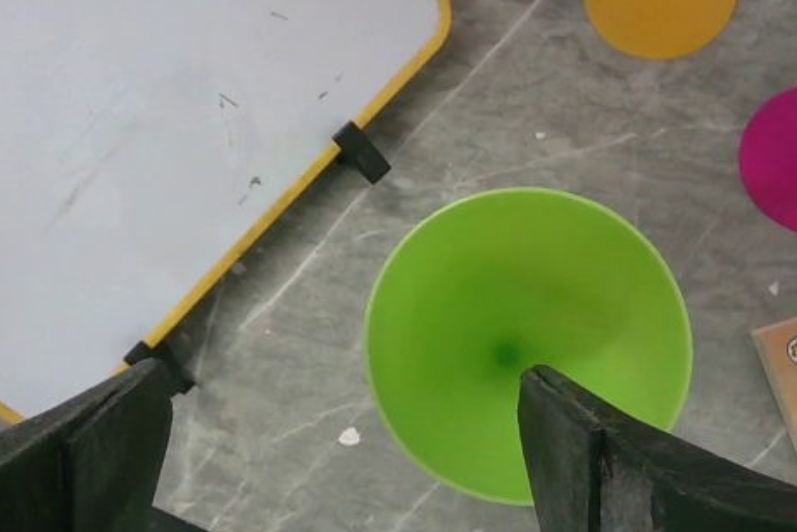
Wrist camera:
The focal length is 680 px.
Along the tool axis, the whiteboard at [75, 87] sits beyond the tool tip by 18 cm.
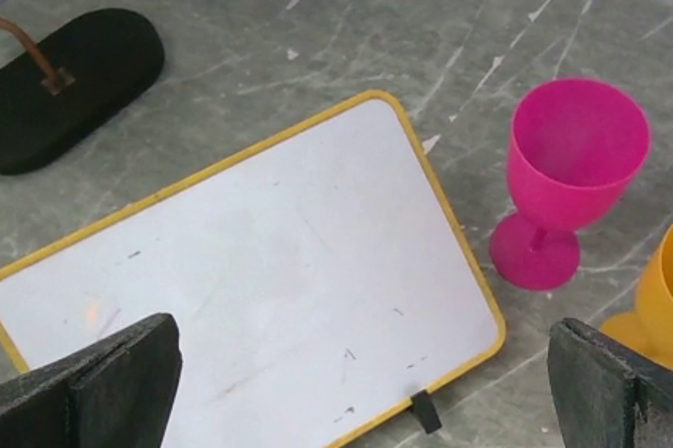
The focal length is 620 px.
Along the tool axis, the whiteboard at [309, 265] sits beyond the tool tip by 18 cm.
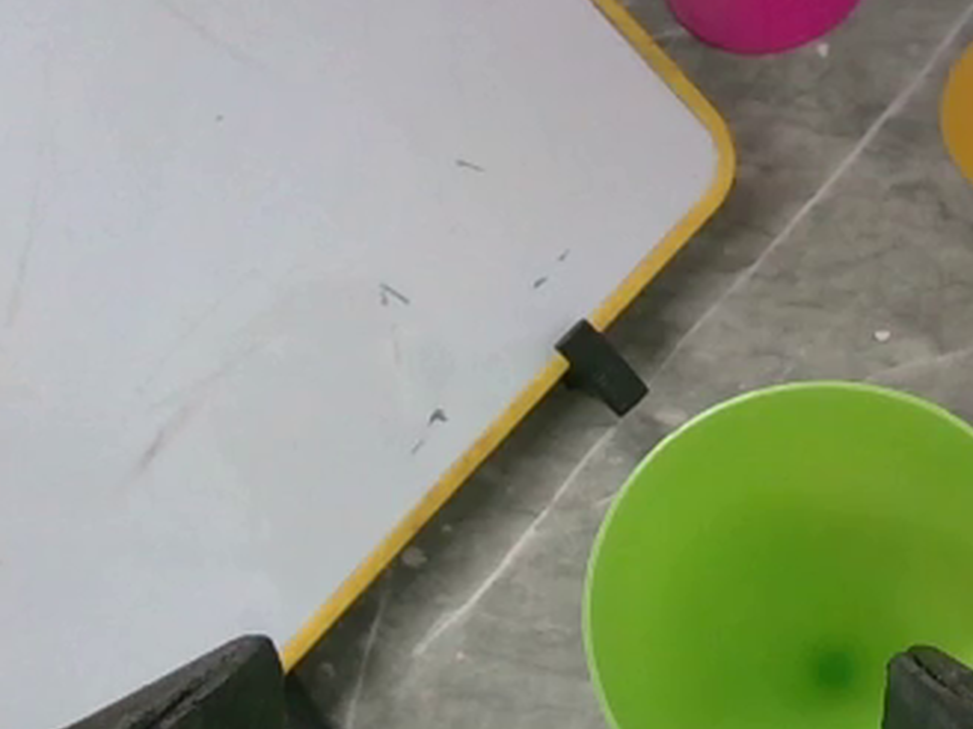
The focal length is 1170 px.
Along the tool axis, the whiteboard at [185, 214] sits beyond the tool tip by 20 cm.
